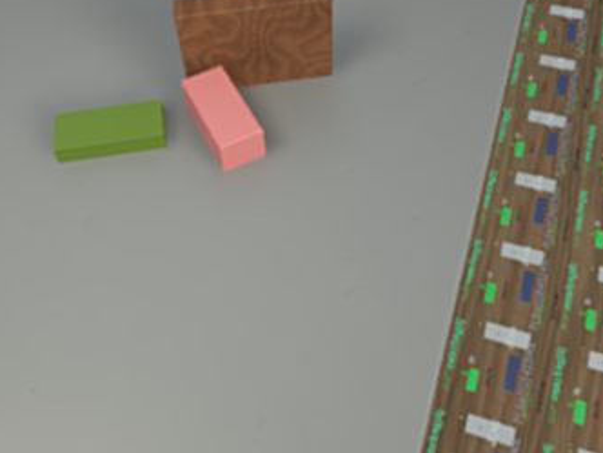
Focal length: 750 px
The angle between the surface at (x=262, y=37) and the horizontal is 90°.
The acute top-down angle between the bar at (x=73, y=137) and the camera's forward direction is 83°.
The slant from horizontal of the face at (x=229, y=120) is 0°.
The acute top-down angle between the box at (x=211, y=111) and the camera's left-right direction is 63°.
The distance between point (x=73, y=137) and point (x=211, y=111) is 10.0 centimetres.
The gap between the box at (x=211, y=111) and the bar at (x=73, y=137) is 1.7 centimetres.
